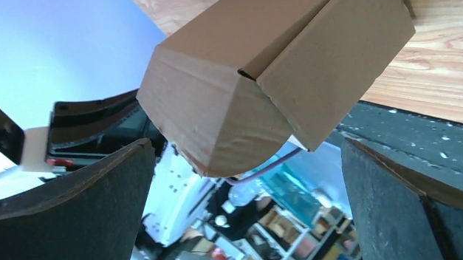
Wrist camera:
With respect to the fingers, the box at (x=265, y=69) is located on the right.
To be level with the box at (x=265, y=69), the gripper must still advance 1.7 centimetres.
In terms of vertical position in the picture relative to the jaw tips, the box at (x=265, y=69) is further up.
